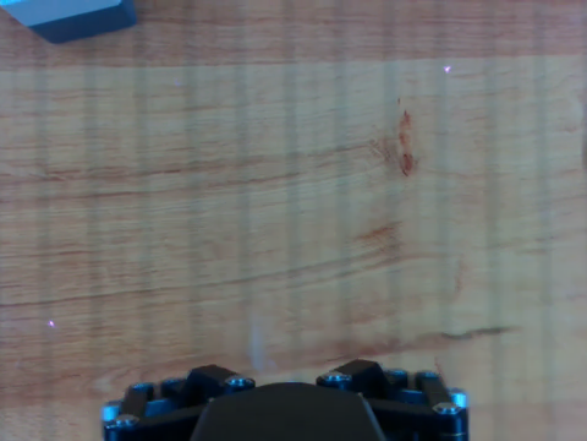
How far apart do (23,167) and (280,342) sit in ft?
0.820

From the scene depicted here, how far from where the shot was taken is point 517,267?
44.7 cm

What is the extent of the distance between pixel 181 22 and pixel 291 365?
0.290 metres

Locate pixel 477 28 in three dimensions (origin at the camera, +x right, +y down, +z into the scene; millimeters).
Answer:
(148, -154, 450)

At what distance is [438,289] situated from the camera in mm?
446

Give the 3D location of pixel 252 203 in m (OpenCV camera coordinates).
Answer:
(-0.033, -0.013, 0.447)

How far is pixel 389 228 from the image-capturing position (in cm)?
44.7

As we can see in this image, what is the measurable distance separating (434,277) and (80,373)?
0.969 feet

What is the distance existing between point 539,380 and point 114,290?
34.9 cm

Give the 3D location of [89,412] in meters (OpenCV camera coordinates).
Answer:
(-0.163, 0.153, 0.441)

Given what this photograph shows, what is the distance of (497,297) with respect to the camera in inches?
17.57

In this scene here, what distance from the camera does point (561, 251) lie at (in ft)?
1.468

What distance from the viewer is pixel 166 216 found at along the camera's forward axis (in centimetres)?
44.6

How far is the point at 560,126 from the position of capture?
1.474 feet

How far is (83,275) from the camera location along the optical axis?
17.48 inches

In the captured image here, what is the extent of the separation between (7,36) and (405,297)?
0.382 meters

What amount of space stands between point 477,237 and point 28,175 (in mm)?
365

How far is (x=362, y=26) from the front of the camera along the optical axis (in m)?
0.449
